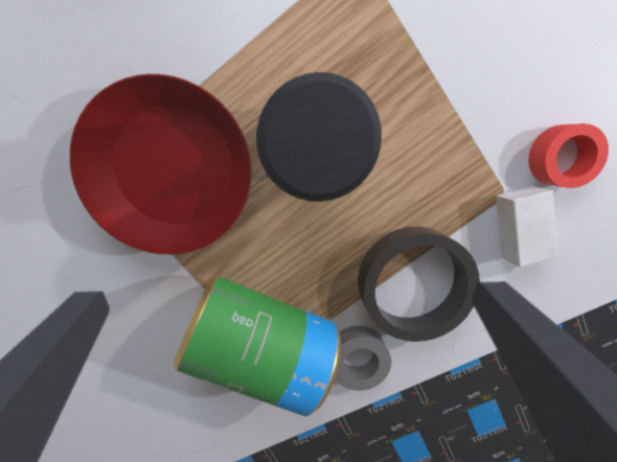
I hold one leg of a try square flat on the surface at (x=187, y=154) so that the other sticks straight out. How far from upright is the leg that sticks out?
0°
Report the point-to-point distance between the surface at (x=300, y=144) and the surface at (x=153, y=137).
17 centimetres
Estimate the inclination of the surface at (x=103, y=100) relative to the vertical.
27°
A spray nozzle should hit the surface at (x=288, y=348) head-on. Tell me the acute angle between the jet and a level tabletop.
52°
